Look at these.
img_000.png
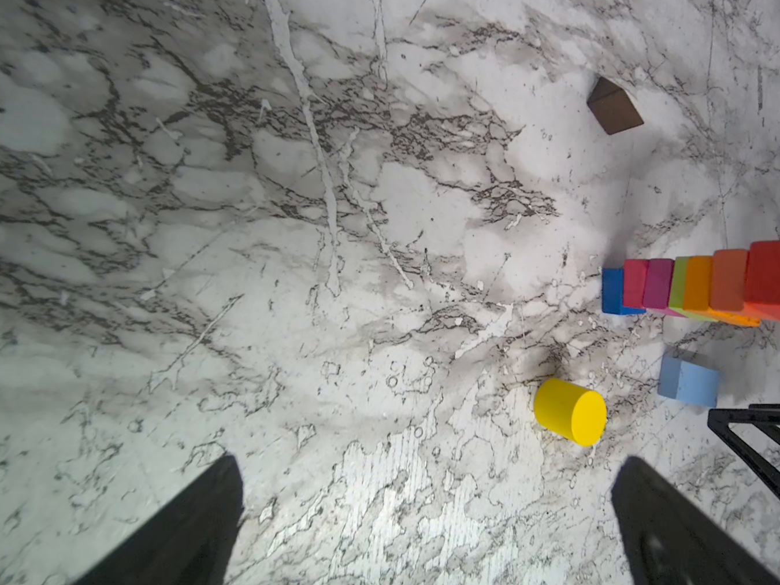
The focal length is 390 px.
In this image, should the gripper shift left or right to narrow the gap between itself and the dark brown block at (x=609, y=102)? Right
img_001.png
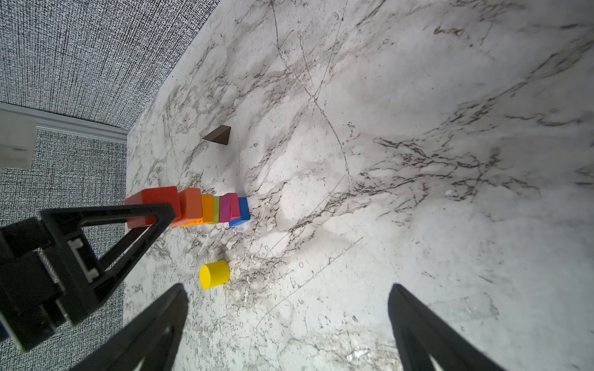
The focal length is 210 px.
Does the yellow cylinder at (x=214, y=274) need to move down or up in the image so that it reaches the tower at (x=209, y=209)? Up
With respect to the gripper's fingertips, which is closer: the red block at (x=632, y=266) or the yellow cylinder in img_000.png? The yellow cylinder
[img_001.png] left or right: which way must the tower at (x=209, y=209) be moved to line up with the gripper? Right
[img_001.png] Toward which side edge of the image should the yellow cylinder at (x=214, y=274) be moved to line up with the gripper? Right
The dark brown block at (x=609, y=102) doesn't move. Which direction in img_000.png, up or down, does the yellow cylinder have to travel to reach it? Up
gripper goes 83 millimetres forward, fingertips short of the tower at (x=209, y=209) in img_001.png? Yep
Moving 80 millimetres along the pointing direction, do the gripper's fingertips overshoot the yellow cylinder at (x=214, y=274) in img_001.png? Nope
